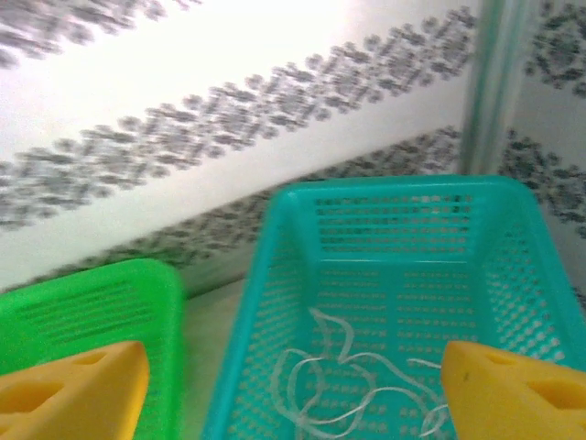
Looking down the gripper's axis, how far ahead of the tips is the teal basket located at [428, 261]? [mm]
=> 293
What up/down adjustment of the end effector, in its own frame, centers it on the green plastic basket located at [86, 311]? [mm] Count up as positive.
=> -197
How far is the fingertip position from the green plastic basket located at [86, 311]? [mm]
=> 403
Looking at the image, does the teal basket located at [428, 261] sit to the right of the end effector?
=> yes
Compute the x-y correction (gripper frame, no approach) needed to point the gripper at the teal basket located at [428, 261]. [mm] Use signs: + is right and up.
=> 159, -152
